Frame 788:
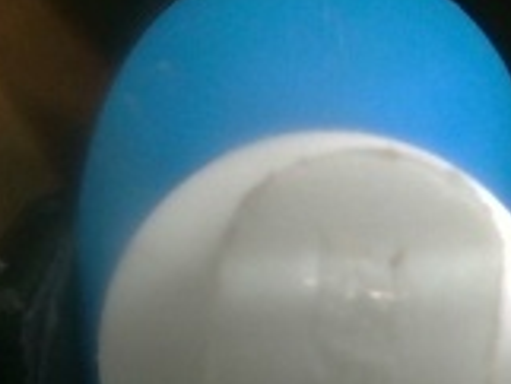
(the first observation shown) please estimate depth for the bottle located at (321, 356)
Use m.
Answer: 0.064 m
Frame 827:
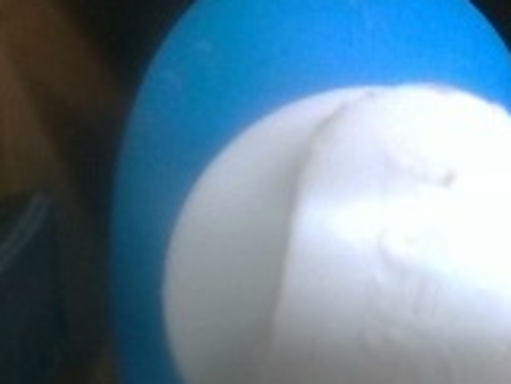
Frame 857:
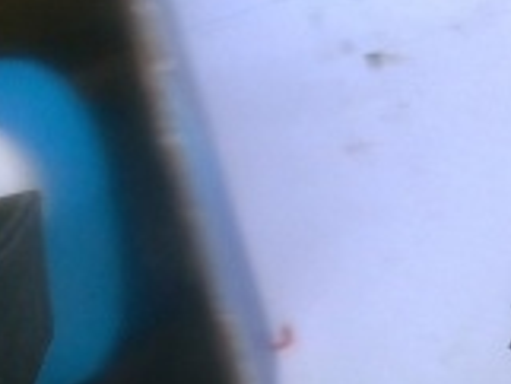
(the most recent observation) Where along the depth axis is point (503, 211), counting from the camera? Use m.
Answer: 0.322 m
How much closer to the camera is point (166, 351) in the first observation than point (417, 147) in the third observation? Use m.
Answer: 0.257 m
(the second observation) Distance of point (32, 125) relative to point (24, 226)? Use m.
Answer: 0.042 m
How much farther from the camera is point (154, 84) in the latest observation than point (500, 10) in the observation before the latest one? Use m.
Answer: 0.025 m
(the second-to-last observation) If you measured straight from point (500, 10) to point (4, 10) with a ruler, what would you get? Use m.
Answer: 0.091 m
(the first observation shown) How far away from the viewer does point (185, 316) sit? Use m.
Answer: 0.065 m
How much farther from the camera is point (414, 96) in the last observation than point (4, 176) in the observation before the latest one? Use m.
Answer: 0.230 m
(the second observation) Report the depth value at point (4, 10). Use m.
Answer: 0.112 m
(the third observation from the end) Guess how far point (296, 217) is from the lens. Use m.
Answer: 0.065 m
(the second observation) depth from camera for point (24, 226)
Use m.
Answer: 0.081 m
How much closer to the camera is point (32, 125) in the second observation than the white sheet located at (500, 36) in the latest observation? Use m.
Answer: 0.204 m
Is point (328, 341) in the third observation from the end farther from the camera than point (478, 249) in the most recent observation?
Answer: no
